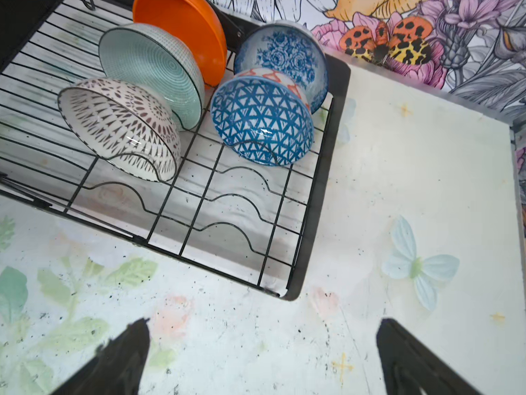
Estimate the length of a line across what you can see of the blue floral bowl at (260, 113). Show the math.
True size ≈ 11.5 cm
Edge pixels: (250, 70), (273, 165)
Size in the image = √((273 - 250)² + (165 - 70)²) = 98 px
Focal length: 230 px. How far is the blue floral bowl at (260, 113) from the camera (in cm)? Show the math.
Depth = focal length · true size / size in the image = 230 · 11.5 / 98 = 27.0 cm
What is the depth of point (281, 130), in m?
0.30
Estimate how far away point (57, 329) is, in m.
0.24
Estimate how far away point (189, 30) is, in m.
0.27
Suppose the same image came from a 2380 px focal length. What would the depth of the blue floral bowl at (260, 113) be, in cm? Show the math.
Depth = focal length · true size / size in the image = 2380 · 11.5 / 98 = 279.3 cm
